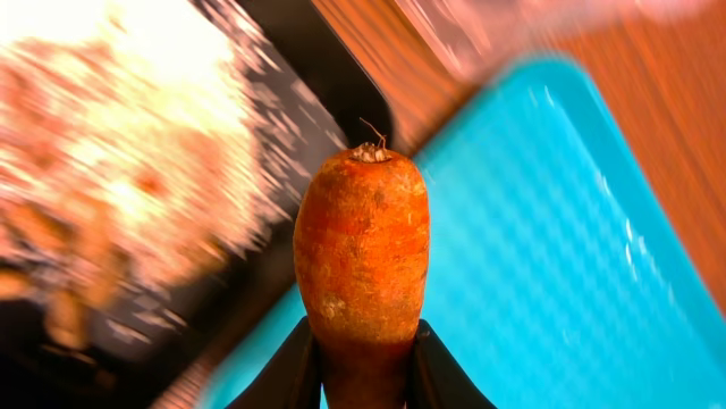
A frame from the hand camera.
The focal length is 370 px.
What depth does the camera see the point at (193, 318) at in cm? Answer: 16.9 cm
Give me the range from the camera to the point at (647, 323). [cm] Answer: 28.7 cm
What's the distance to the point at (369, 44) from the camera position in cm? Answer: 19.0 cm
Estimate the distance between the camera and the point at (123, 138). [cm] Answer: 14.5 cm
Compute the depth of the point at (639, 77) in camera coordinates. [cm] Answer: 26.4 cm
the depth at the point at (125, 263) in cm? Answer: 15.1 cm
Please verify whether the lens is less than 25 cm from the point at (210, 308). Answer: yes
